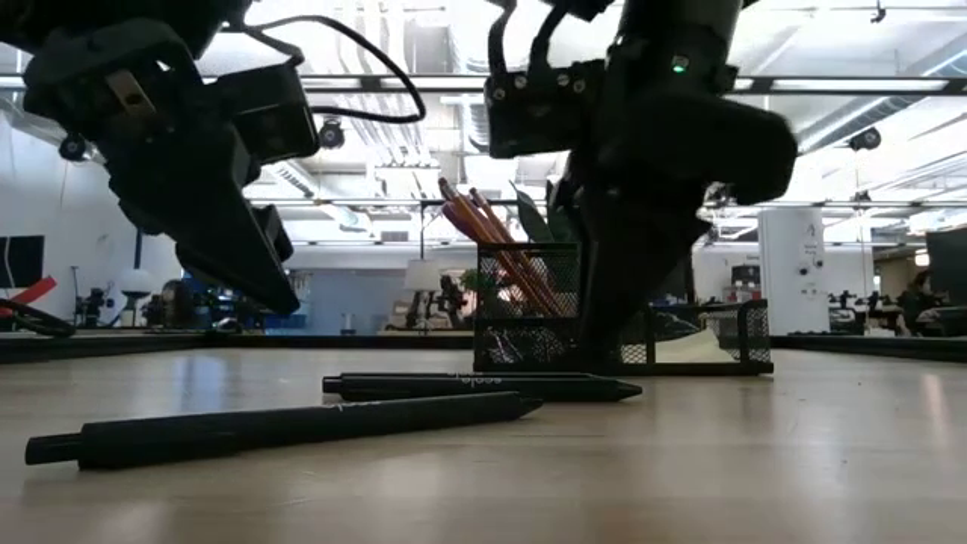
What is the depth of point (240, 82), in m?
0.274
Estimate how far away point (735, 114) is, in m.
0.158
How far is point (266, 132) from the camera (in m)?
0.293
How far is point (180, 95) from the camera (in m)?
0.260
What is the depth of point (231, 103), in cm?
26.7
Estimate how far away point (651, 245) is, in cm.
22.8
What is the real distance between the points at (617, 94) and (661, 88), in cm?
6.7
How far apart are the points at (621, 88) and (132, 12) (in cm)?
20.4
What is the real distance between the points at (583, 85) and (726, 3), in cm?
7.8
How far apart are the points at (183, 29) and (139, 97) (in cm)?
3.7
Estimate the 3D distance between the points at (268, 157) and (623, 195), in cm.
22.1
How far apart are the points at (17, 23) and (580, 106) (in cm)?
33.8
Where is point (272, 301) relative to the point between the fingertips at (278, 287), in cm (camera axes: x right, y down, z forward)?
-0.7, 0.7, 1.0
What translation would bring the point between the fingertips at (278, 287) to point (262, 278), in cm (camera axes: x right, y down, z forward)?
-0.1, -0.5, -1.6
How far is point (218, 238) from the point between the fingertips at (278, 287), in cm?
3.6
